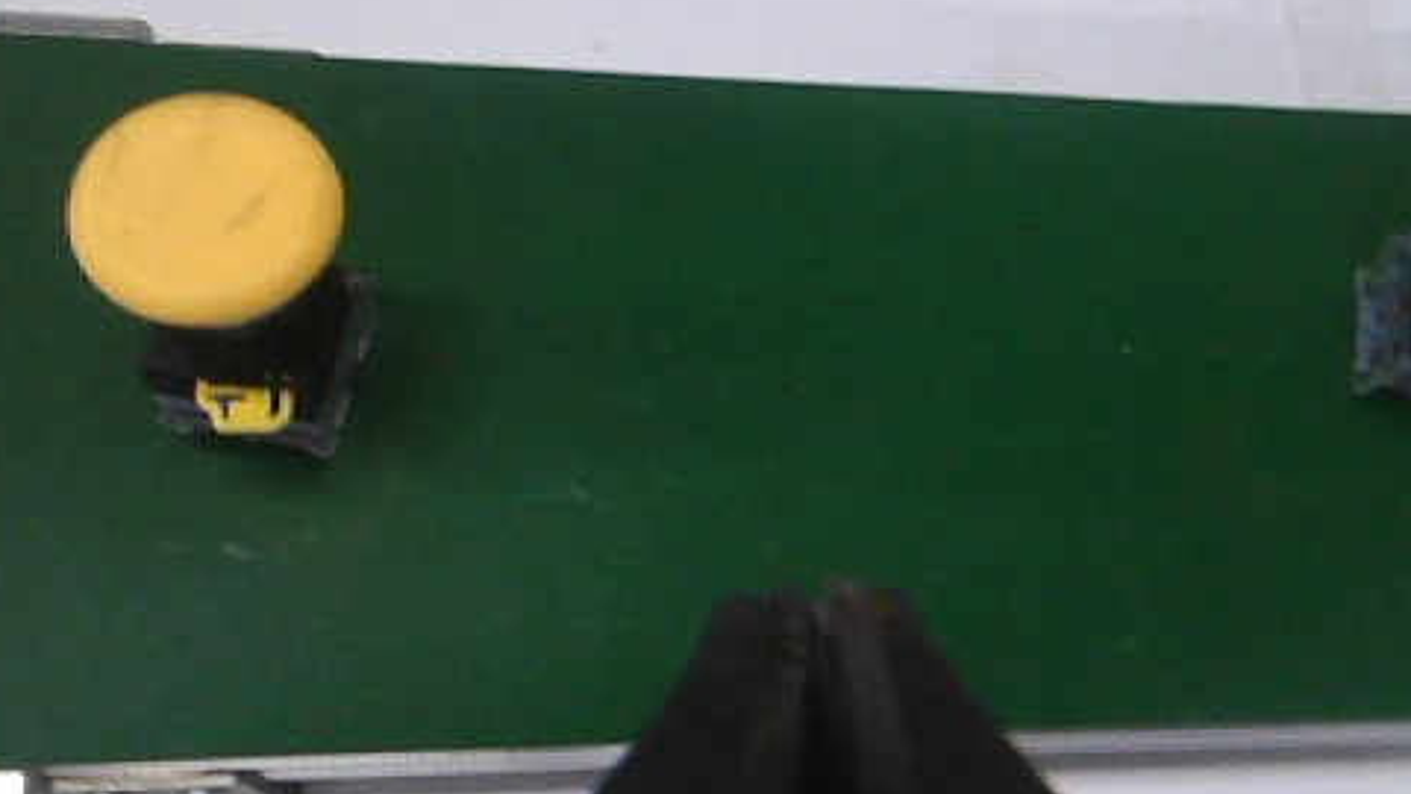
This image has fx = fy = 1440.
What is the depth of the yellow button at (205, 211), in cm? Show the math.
True size ≈ 3.6 cm
Edges: (205, 95), (205, 324)
Apparent size = 324 − 95 = 229 px
Depth = focal length × true size / apparent size = 1440 × 3.6 / 229 = 22.6 cm
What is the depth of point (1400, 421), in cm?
32.7
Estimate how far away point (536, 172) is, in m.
0.308
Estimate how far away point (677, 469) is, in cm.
29.1
